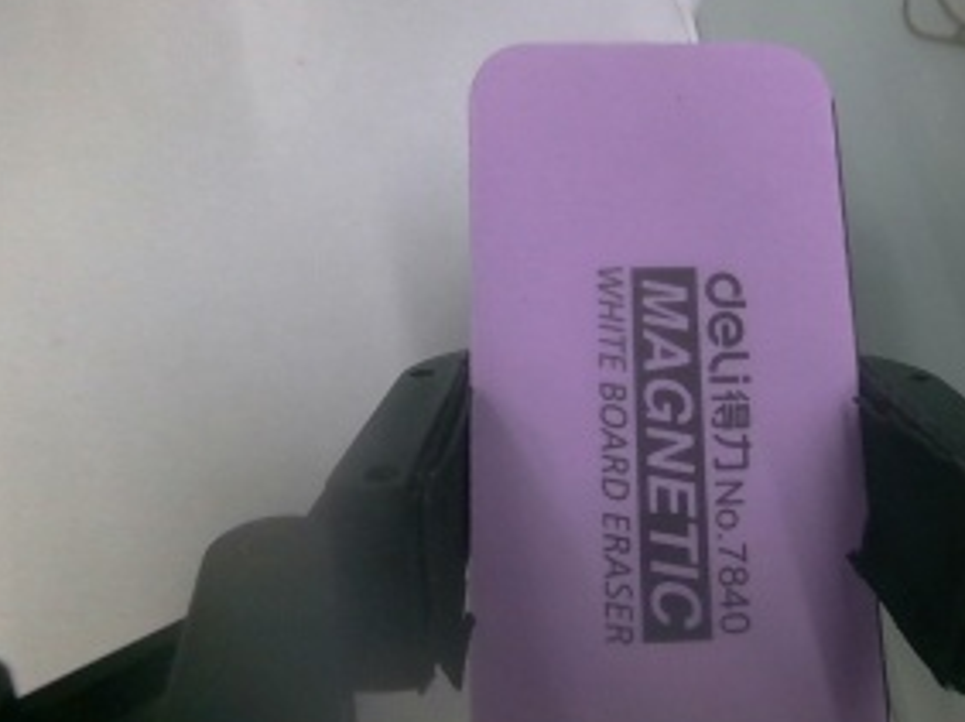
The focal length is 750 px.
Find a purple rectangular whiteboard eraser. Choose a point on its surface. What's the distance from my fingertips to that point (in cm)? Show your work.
Where the fingertips would meet: at (652, 419), depth ~ 11.2 cm
Purple rectangular whiteboard eraser: at (679, 651), depth ~ 7.6 cm
Forward = object depth - fingertip depth = 7.6 - 11.2 = -3.6 cm
Right of the fingertips ~ 0.0 cm
Down from the fingertips ~ 2.1 cm
Straight-line distance = sqrt(forward**2 + right**2 + down**2) = sqrt((-3.6)**2 + 0.0**2 + 2.1**2) = 4.2 cm
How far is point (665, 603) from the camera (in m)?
0.076
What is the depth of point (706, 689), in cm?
7.5
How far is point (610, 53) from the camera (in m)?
0.088
